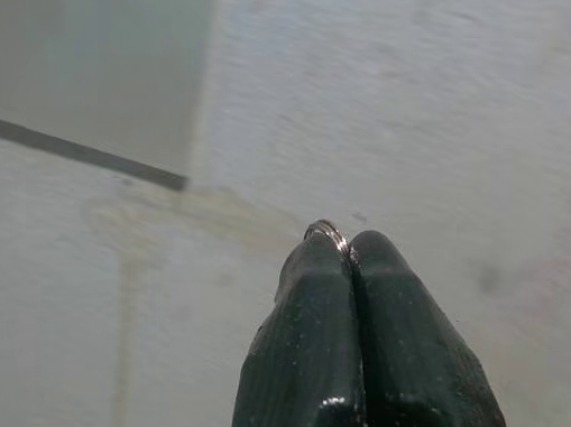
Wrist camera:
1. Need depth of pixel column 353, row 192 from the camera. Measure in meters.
0.252 m
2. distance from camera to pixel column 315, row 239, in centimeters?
9.8 cm
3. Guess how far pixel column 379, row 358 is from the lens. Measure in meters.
0.062 m
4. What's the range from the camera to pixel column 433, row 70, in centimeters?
22.1 cm
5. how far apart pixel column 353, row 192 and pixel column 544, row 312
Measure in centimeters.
12.9 cm
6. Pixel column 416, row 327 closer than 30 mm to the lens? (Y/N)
N
